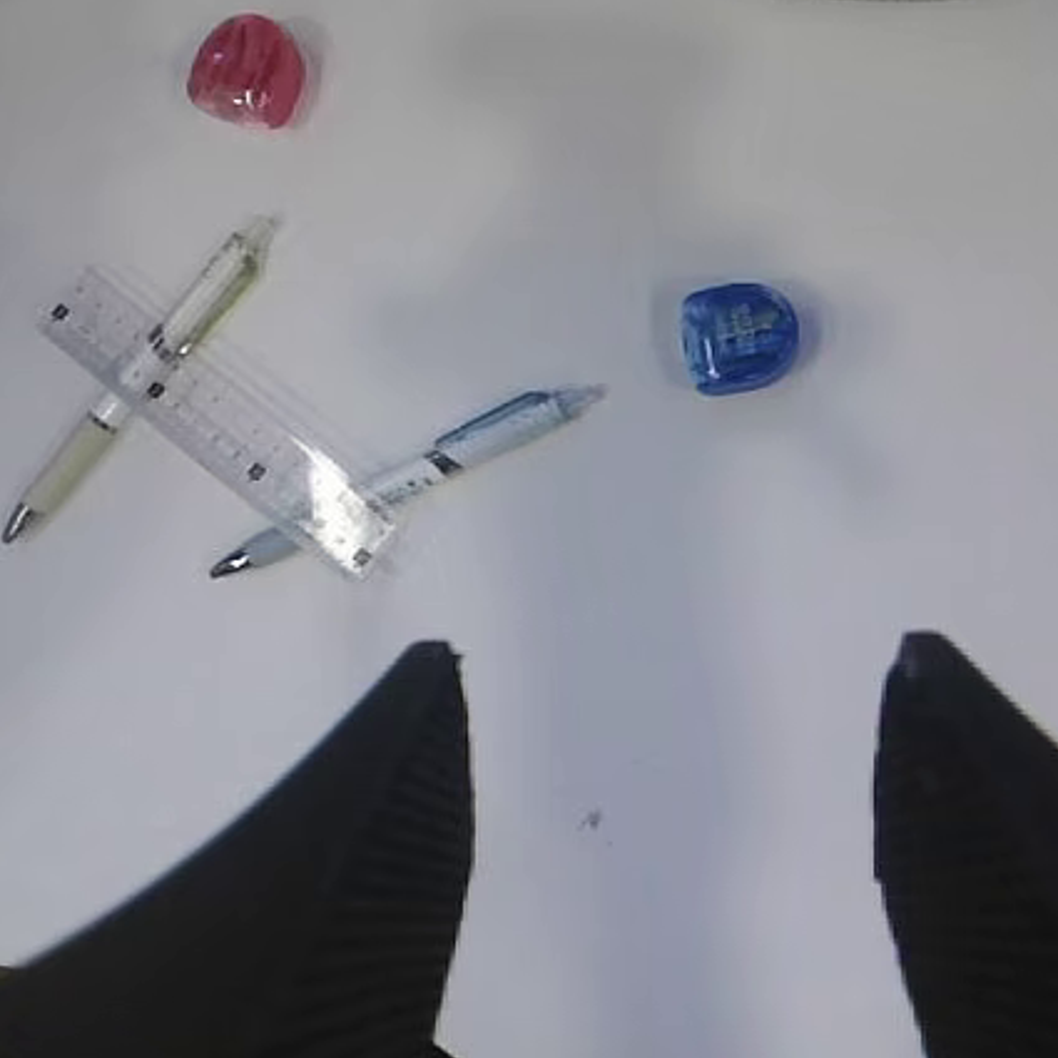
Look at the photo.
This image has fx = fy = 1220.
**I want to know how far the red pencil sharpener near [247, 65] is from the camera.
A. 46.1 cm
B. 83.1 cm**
A. 46.1 cm

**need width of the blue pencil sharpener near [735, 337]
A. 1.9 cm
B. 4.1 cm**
B. 4.1 cm

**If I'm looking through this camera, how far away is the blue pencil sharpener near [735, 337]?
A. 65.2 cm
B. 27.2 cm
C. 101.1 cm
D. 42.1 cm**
D. 42.1 cm

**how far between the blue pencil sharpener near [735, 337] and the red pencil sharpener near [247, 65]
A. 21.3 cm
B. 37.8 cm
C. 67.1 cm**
A. 21.3 cm

